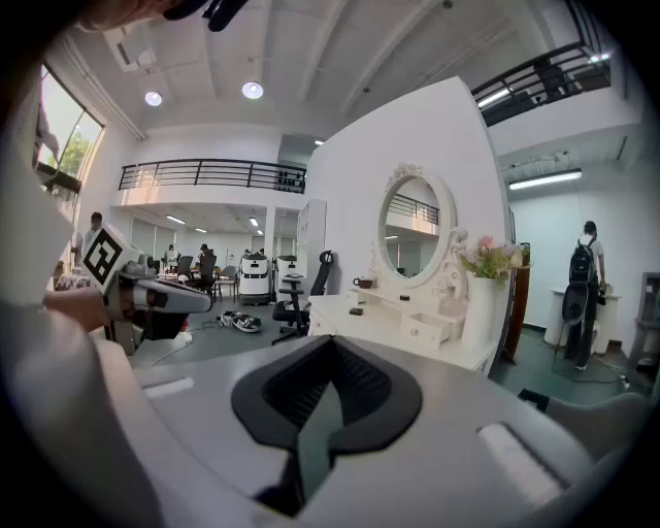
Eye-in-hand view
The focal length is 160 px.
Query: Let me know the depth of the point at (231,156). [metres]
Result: The camera is 3.426 m from the point at (231,156).
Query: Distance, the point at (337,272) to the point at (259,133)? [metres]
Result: Somewhere around 4.872 m.
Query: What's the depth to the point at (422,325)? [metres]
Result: Estimated at 0.452 m.
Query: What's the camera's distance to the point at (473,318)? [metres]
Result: Approximately 0.389 m.
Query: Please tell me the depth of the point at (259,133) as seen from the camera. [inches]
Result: 142.5 in, roughly.
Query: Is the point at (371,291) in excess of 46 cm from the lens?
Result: Yes.
